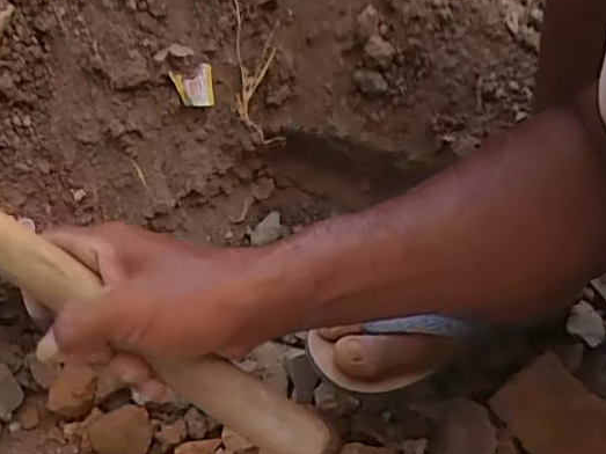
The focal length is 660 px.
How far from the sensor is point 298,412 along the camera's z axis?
0.363 m

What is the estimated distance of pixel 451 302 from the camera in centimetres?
38.2

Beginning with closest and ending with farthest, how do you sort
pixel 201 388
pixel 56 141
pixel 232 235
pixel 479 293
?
1. pixel 201 388
2. pixel 479 293
3. pixel 56 141
4. pixel 232 235

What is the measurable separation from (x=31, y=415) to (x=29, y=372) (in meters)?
0.045

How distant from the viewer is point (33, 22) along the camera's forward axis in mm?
512

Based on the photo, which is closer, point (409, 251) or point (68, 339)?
point (68, 339)

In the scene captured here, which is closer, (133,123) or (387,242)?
(387,242)

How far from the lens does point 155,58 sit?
21.03 inches

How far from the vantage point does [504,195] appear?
371mm

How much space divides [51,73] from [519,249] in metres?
0.380

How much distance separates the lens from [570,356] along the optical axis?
1.958 ft

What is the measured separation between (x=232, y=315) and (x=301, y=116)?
290 mm

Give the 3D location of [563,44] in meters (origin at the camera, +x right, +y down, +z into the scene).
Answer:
(0.177, -0.124, 0.486)

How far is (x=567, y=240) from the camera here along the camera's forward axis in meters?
0.387

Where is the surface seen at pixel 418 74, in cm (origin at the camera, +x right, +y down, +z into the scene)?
(9.4, -12.5, 57.3)

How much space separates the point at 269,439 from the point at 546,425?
28.9 cm

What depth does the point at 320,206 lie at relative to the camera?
2.048ft

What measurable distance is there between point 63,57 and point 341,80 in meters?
0.232

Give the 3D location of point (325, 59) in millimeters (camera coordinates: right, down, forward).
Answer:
(17, -144, 591)

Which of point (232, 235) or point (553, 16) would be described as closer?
point (553, 16)

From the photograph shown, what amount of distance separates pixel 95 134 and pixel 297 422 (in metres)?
0.314

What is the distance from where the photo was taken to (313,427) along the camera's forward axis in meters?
0.364

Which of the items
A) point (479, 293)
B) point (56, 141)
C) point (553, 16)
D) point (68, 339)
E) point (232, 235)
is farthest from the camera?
point (232, 235)
